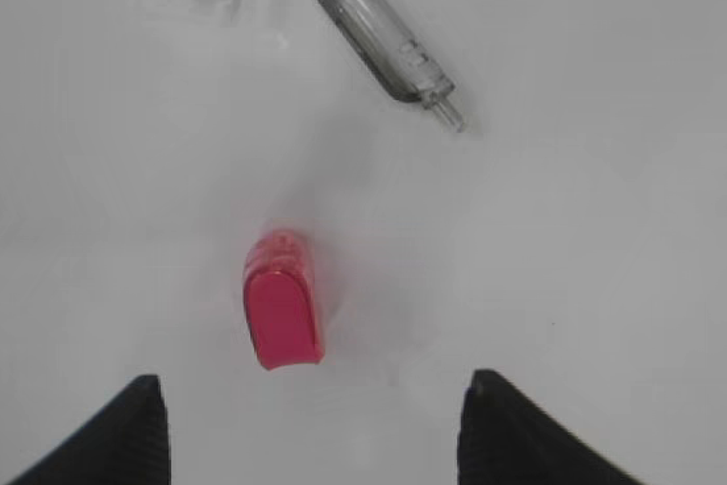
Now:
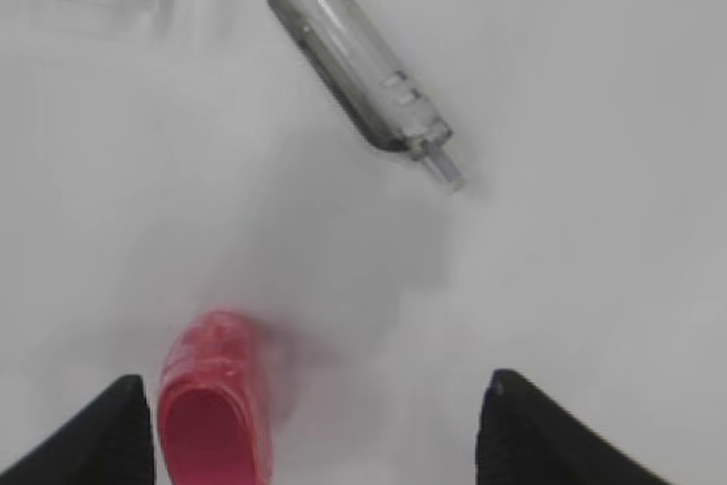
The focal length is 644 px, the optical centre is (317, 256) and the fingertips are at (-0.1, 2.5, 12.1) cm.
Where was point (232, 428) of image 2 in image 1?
[298, 310]
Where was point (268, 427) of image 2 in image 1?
[321, 319]
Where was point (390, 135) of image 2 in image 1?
[407, 89]
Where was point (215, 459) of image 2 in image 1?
[286, 331]
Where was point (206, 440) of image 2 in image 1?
[279, 316]
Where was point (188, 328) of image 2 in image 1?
[259, 241]
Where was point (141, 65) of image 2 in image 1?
[220, 42]
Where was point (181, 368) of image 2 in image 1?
[258, 263]
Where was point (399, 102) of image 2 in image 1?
[413, 63]
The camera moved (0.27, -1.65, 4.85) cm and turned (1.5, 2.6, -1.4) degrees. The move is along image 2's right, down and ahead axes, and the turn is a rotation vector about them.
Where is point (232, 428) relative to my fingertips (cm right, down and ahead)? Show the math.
In image 1: (298, 310)
Lens distortion: small
Corrected for the turn = (298, 310) rotated by (-1.5, -2.6, 1.4) degrees = (267, 326)
Parallax in y = 326 - 428 = -102 px
Pixels from centre = 326 - 256 = 70 px
Depth = (focal length * move down - pixels from centre * move ahead) / parallax = (644 * (-1.65) - 70 * 4.85) / (-102) = (-1062.6 - 339.5) / (-102) = -1402.1 / (-102) = 13.7 cm
Right of the camera = (x - centre x) * depth / focal length = (232 - 317) * 13.7 / 644 = -1.8 cm
Down from the camera = (y - centre y) * depth / focal length = (428 - 256) * 13.7 / 644 = 3.7 cm
From the fingertips = (right, down, depth) - fingertips = (-1.8, 3.7, 13.7) - (-0.1, 2.5, 12.1) = (-1.7, 1.2, 1.6) cm
Between the fingers? maybe
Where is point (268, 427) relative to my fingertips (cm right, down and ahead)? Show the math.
In image 1: (321, 319)
Lens distortion: small
Corrected for the turn = (321, 319) rotated by (-1.5, -2.6, 1.4) degrees = (290, 336)
Parallax in y = 336 - 427 = -91 px
Pixels from centre = 336 - 256 = 80 px
Depth = (focal length * move down - pixels from centre * move ahead) / parallax = (644 * (-1.65) - 80 * 4.85) / (-91) = (-1062.6 - 388) / (-91) = -1450.6 / (-91) = 15.9 cm
Right of the camera = (x - centre x) * depth / focal length = (268 - 317) * 15.9 / 644 = -1.2 cm
Down from the camera = (y - centre y) * depth / focal length = (427 - 256) * 15.9 / 644 = 4.2 cm
From the fingertips = (right, down, depth) - fingertips = (-1.2, 4.2, 15.9) - (-0.1, 2.5, 12.1) = (-1.1, 1.7, 3.8) cm
Between the fingers? no
